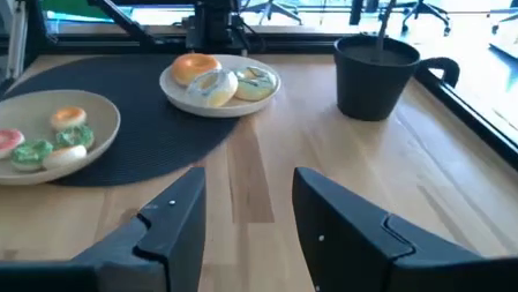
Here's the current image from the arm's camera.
What is the depth gap between the gripper fingertips and the green-iced donut near 76,135, along the approach direction only, in m? Format: JSON Answer: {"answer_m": 0.338}
Which way is the green-iced donut near 76,135 from the fingertips, left or right, and how far, in m? Format: JSON Count right as positive. Answer: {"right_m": -0.191}
